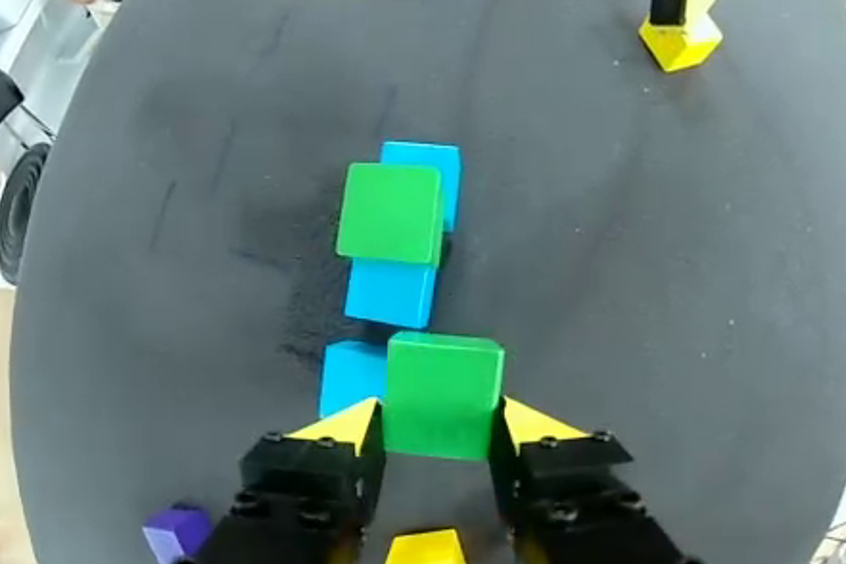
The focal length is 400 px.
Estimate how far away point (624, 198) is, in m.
0.18
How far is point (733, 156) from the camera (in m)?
0.18
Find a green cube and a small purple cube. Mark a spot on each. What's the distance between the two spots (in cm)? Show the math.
Green cube: pixel (446, 376), depth ≈ 10.1 cm
Small purple cube: pixel (177, 530), depth ≈ 14.3 cm
Gap across the image ≈ 18.3 cm
Depth gap = 14.3 − 10.1 = 4.2 cm
Total distance = √(gap across the image² + depth gap²) = √(18.3² + 4.2²) = 18.8 cm
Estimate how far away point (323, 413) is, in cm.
14.6
